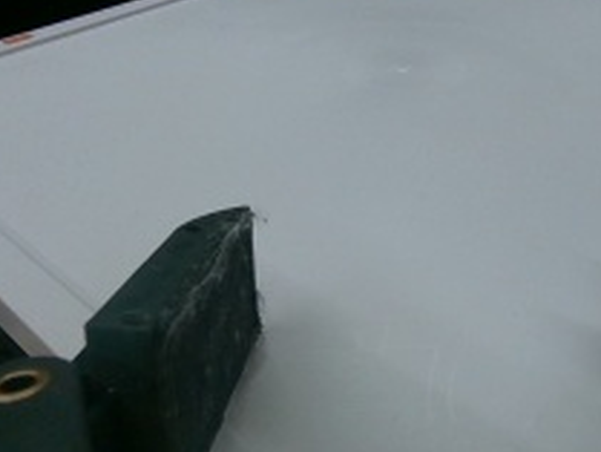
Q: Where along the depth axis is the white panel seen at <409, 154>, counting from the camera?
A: 17.0 cm
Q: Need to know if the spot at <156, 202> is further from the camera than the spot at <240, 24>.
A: No
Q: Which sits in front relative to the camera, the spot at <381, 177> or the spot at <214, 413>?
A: The spot at <214, 413>
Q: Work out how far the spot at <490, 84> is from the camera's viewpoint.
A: 19.7 cm
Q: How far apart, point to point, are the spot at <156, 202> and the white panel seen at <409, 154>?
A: 6.7 cm
